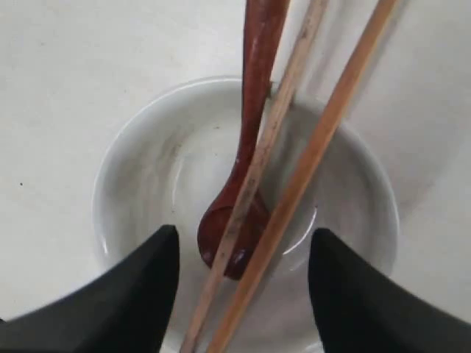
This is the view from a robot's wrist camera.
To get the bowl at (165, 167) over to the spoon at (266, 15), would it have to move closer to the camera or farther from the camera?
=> closer
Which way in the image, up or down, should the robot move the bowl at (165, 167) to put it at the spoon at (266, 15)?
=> up
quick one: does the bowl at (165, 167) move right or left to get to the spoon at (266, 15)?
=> right
